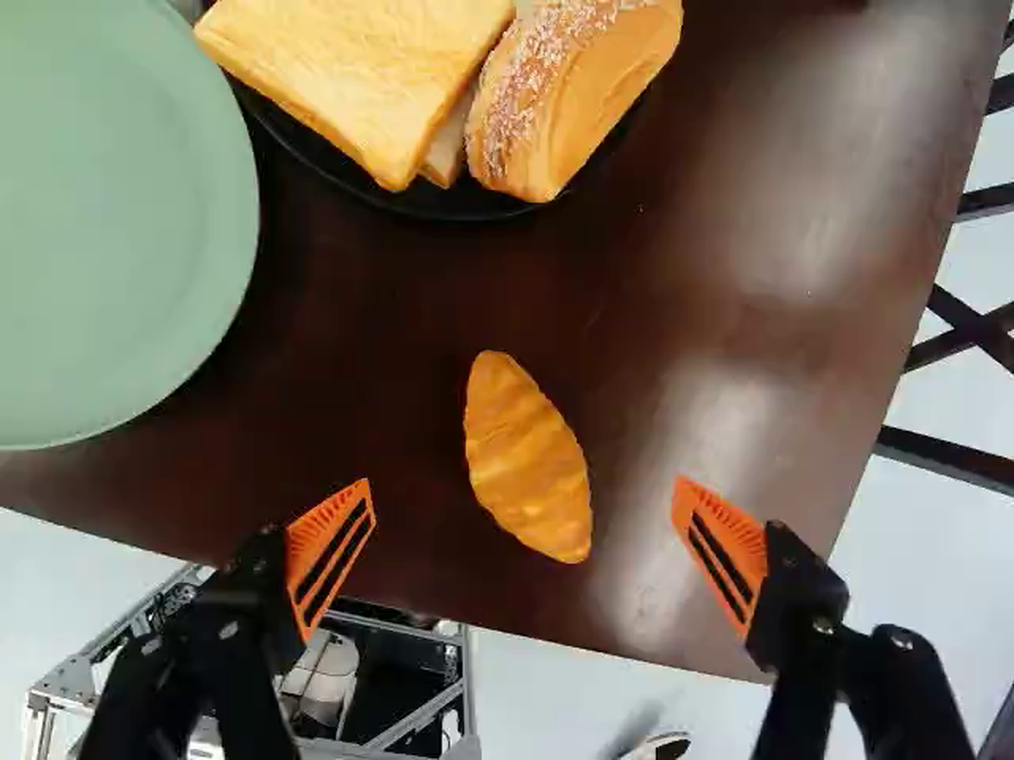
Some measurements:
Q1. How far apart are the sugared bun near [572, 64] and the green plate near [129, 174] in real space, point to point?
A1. 0.228 m

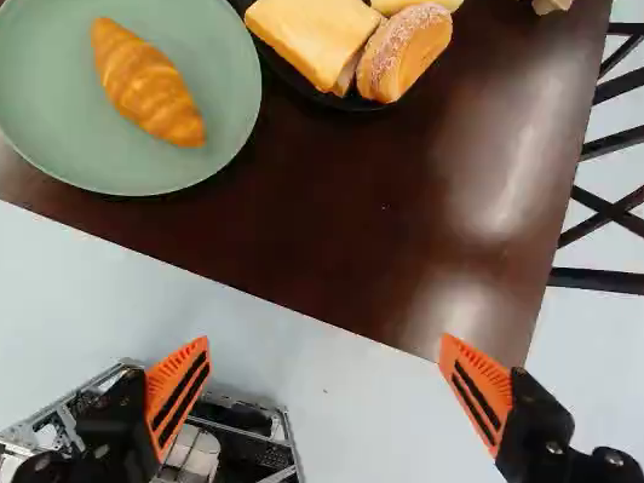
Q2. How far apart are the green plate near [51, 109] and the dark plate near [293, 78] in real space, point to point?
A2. 0.241 m

